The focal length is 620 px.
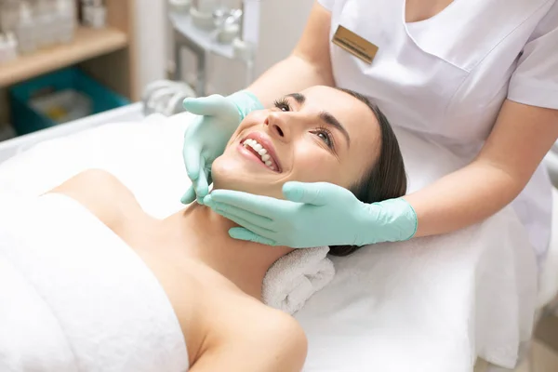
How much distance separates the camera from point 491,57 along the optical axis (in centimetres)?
117

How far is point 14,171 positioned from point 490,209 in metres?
0.98

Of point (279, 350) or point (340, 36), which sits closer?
point (279, 350)

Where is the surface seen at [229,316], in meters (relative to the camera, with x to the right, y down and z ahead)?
(-0.08, 0.21, 0.97)

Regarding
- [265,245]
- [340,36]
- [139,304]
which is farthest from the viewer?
[340,36]

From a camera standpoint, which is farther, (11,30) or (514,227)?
(11,30)

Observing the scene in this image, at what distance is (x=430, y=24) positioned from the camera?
1.23m

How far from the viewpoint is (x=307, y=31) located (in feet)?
4.72

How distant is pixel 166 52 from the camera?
2.17 metres

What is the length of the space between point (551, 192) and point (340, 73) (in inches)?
21.7

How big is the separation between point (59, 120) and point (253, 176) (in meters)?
1.58

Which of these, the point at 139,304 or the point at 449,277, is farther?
the point at 449,277

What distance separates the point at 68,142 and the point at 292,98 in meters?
0.59

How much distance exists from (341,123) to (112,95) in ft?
5.11

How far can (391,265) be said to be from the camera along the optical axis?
1.19 meters

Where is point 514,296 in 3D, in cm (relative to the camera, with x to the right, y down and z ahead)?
(48, 22, 126)

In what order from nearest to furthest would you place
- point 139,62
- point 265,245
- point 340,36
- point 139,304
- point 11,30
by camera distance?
point 139,304, point 265,245, point 340,36, point 11,30, point 139,62

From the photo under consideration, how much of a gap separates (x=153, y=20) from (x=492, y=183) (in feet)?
5.26

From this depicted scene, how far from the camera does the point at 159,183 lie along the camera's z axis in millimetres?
1341

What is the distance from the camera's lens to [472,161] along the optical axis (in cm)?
122

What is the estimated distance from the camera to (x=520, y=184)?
1.18 metres

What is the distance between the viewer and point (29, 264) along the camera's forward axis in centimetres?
93

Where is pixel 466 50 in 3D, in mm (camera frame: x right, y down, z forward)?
(365, -263, 1200)
